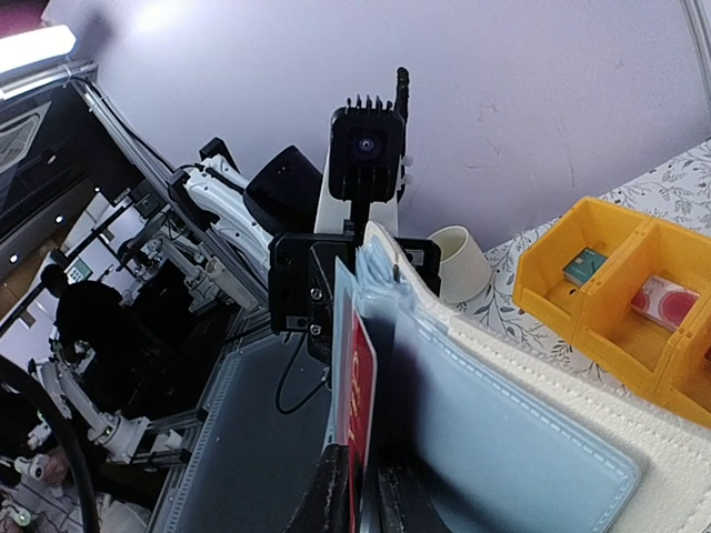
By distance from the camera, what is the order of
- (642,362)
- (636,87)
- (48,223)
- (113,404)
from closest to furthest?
(642,362)
(636,87)
(113,404)
(48,223)

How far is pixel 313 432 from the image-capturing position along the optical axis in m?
0.554

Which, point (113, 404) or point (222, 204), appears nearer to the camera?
point (222, 204)

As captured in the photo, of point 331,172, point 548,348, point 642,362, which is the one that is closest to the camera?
point 331,172

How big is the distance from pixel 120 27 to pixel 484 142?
27.75 inches

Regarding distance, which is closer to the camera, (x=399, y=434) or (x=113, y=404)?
(x=399, y=434)

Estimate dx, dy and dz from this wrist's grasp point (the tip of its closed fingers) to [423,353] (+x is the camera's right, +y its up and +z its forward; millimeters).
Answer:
(13, 34, -16)

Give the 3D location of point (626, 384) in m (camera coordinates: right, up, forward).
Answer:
(0.265, -0.118, 0.295)

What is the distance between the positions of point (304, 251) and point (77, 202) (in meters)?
5.093

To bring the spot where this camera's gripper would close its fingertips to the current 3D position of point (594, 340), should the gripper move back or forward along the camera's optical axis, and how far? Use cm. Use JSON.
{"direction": "forward", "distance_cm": 24.4}

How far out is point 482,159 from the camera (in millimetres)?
613

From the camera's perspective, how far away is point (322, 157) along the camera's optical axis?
0.639 meters

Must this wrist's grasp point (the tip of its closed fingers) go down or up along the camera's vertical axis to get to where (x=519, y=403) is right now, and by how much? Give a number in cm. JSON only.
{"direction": "up", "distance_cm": 3.0}

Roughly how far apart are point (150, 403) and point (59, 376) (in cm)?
252.5

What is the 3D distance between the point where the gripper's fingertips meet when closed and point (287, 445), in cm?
54.1

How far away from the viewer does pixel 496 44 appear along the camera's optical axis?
0.497m

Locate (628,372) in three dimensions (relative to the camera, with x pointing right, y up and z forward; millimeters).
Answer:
(264, -105, 293)

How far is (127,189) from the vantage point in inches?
31.36

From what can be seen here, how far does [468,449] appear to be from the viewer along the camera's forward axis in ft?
0.219

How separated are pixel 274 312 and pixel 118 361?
123.49 inches

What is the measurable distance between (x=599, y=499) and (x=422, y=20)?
2.006ft

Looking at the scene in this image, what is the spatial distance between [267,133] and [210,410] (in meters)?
0.621

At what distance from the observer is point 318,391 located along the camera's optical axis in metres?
0.623

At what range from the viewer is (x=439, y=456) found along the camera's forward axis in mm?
74

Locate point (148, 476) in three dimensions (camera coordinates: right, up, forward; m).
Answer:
(-0.526, -0.535, 0.750)

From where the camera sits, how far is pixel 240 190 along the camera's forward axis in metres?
0.406

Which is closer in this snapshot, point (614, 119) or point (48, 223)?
point (614, 119)
